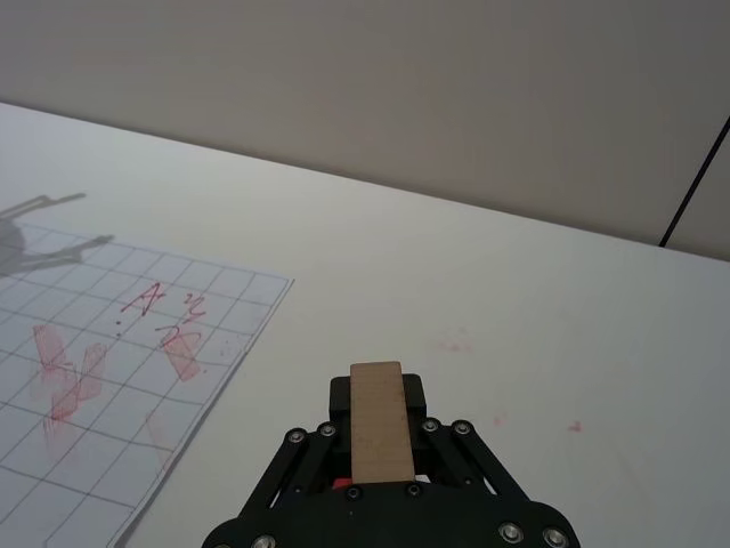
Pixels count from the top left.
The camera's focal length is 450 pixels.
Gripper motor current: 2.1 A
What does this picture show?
A black robot gripper with a light brown wooden piece at its centre is over a white surface, with a gridded sheet of paper bearing red marks to the left.
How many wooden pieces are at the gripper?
Just one.
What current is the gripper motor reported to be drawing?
2.1 A
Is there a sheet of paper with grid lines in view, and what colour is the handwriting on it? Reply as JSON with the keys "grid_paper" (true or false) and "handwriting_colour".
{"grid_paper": true, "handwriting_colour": "red"}
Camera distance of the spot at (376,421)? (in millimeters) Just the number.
143
